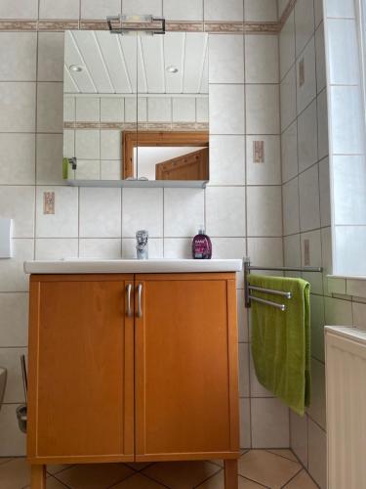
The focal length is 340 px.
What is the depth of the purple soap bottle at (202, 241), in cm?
162.1
